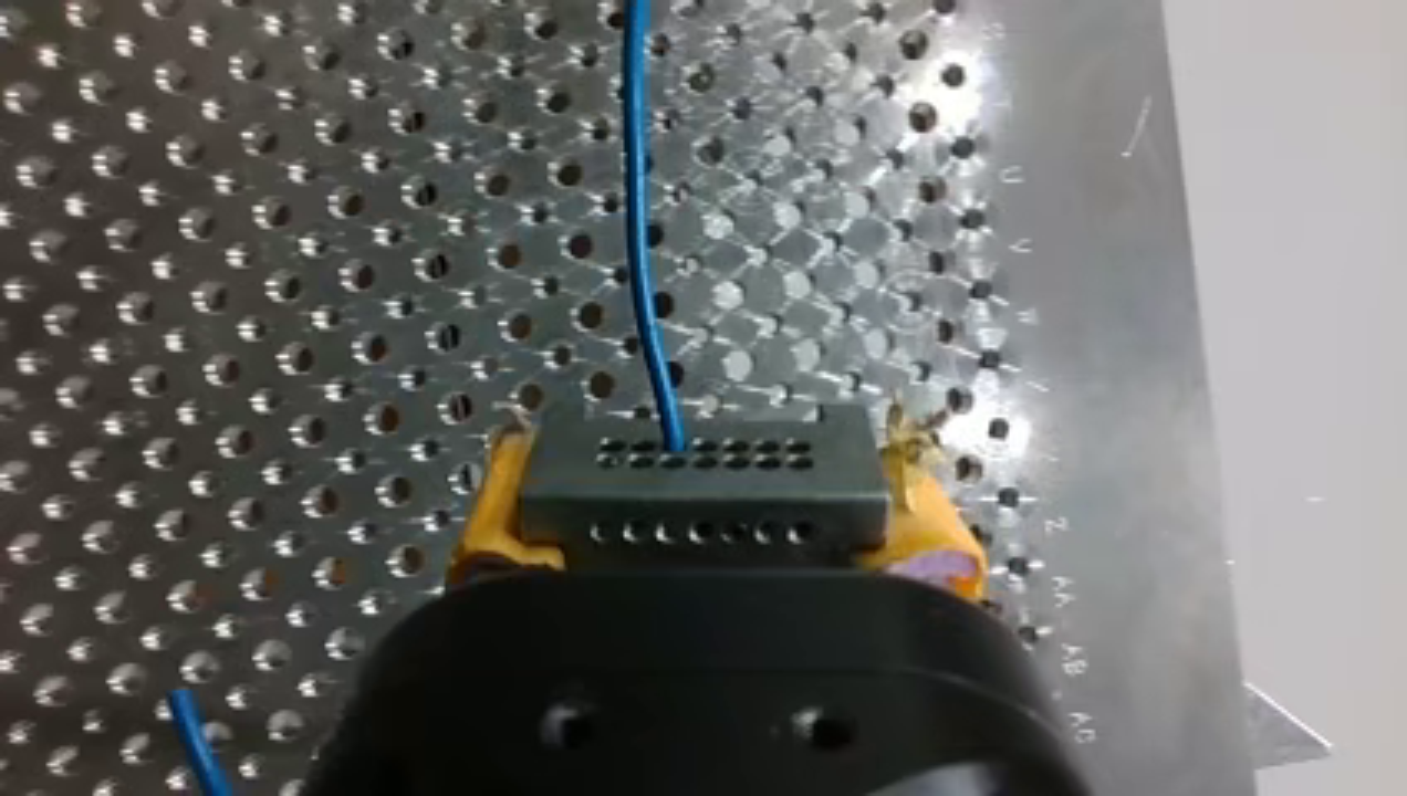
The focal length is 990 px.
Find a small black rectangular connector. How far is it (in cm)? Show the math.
Location: (768, 499)
Edges: (521, 500), (885, 483)
Apparent size = sqrt((885 - 521)**2 + (500 - 483)**2) = 364 px
Actual size ~ 4.2 cm
Distance = focal length * actual size / apparent size = 990 * 4.2 / 364 = 11.4 cm
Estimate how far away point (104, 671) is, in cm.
27.6
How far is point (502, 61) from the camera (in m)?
0.275
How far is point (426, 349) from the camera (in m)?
0.277
